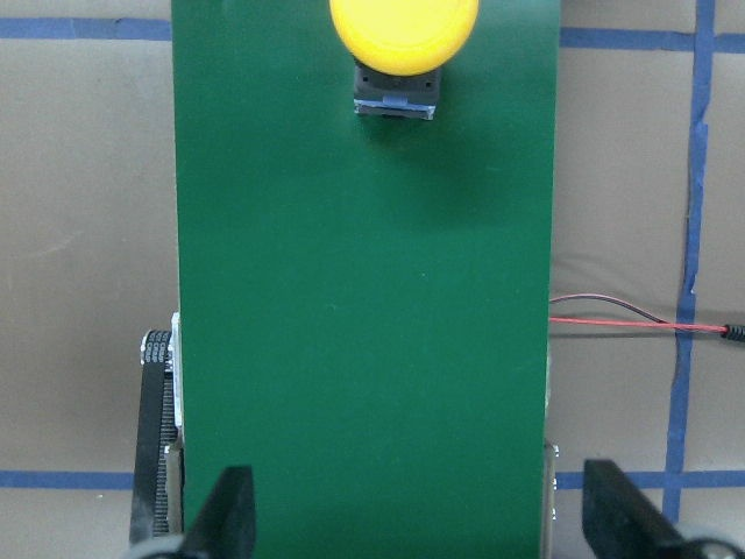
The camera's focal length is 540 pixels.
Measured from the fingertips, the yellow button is 0.124 metres away.
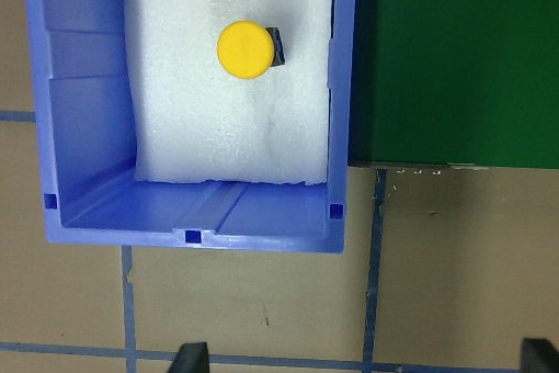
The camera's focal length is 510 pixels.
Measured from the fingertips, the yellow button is 0.235 metres away.
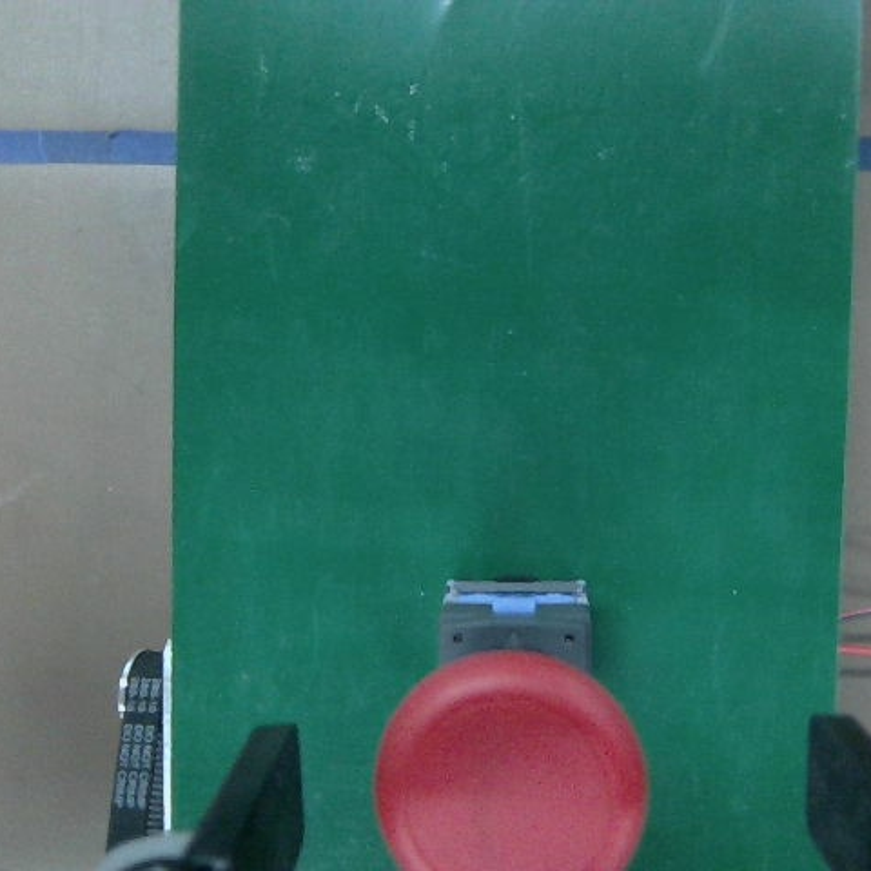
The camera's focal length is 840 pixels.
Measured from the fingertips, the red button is 0.011 metres away.
